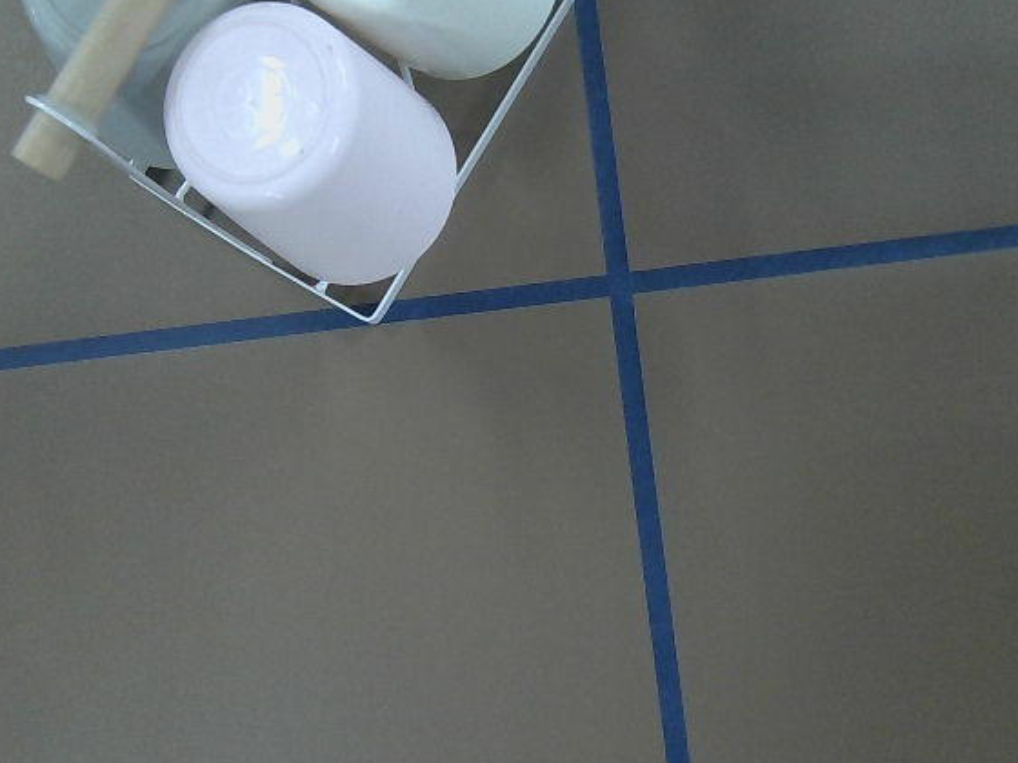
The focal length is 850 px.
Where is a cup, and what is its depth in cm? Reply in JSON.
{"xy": [293, 129], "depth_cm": 22.8}
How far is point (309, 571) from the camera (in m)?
0.39
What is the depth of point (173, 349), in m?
0.40
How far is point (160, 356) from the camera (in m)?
0.40
